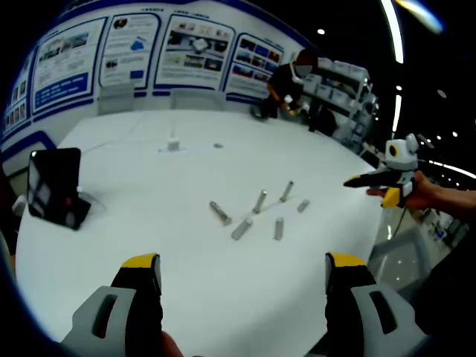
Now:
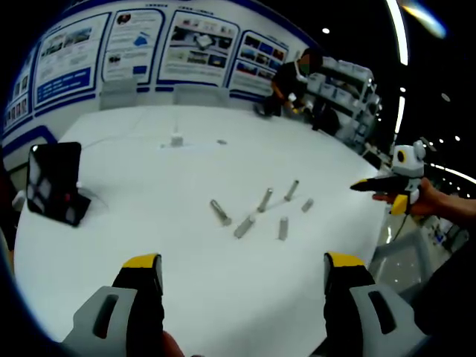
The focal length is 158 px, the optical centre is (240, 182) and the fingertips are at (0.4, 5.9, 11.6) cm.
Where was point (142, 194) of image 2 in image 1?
[140, 197]
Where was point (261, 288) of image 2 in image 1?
[259, 288]
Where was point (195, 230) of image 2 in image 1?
[193, 231]
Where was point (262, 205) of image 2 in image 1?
[257, 207]
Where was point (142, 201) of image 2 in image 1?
[140, 203]
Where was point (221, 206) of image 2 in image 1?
[220, 206]
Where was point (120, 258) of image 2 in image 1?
[119, 259]
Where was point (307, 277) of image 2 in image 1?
[307, 277]
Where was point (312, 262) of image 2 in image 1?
[311, 262]
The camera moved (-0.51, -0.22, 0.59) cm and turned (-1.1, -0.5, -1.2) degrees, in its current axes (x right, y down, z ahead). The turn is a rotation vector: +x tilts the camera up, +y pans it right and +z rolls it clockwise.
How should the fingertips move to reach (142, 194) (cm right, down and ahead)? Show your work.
In image 1: (140, 197)
Lens distortion: too large to triangulate
Depth by eye ≈ 27.1 cm
Right of the camera ≈ -19.6 cm
Down from the camera ≈ 2.4 cm
Offset = (right, down, depth) - fingertips = (-19.6, 2.4, 27.1) - (0.4, 5.9, 11.6) = (-20.0, -3.5, 15.5) cm
Is that point where the fingertips would close? no
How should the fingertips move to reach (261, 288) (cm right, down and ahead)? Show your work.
In image 1: (259, 288)
Lens distortion: too large to triangulate
Depth by eye ≈ 19.4 cm
Right of the camera ≈ 3.1 cm
Down from the camera ≈ 15.8 cm
Offset = (right, down, depth) - fingertips = (3.1, 15.8, 19.4) - (0.4, 5.9, 11.6) = (2.7, 9.9, 7.8) cm
Is that point where the fingertips would close? no
